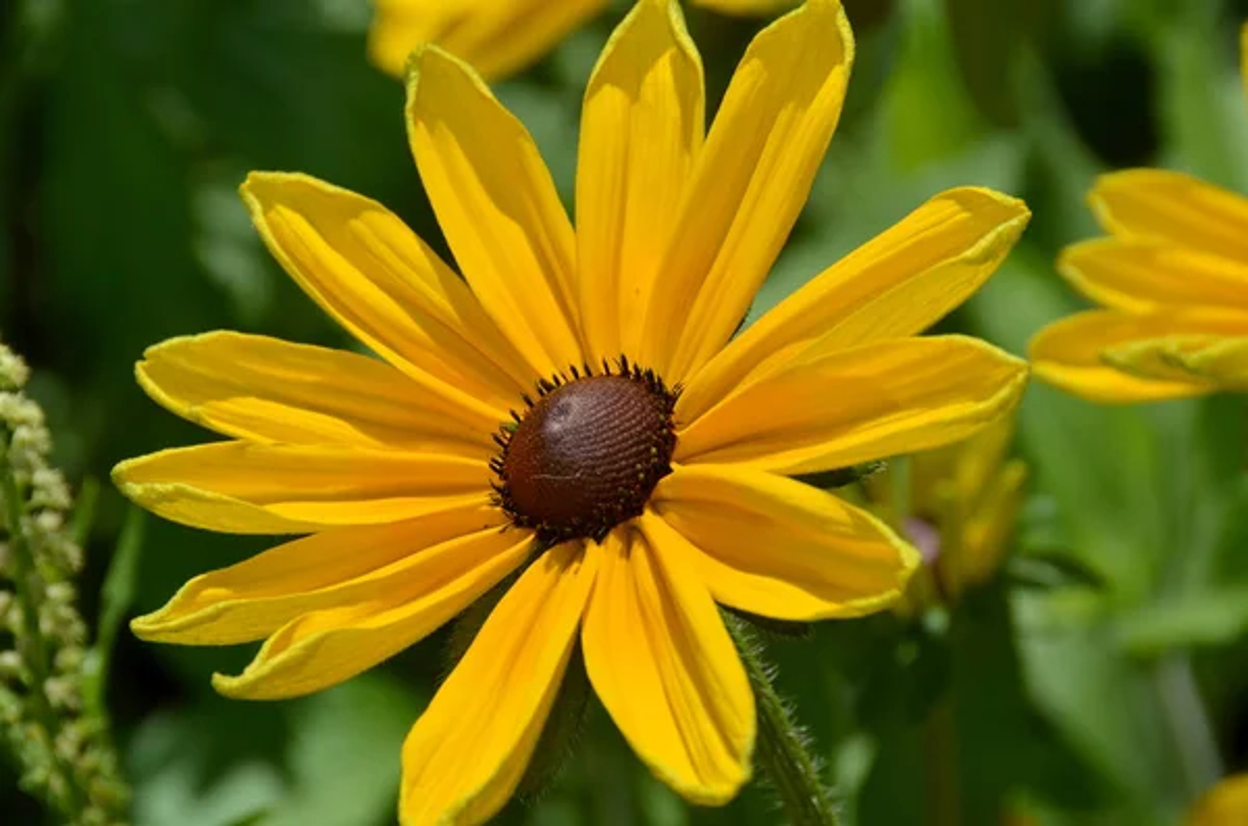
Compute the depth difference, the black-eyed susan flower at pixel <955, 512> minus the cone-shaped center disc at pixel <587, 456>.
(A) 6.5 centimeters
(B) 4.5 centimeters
(B) 4.5 centimeters
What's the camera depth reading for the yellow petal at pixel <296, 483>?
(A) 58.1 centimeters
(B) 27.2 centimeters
(B) 27.2 centimeters
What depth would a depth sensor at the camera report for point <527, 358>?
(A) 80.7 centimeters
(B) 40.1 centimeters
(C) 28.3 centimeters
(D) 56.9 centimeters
(C) 28.3 centimeters
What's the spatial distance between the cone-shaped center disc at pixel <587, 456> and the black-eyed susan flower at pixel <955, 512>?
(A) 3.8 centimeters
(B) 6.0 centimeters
(B) 6.0 centimeters
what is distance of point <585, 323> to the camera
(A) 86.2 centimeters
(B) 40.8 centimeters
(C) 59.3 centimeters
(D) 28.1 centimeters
(D) 28.1 centimeters
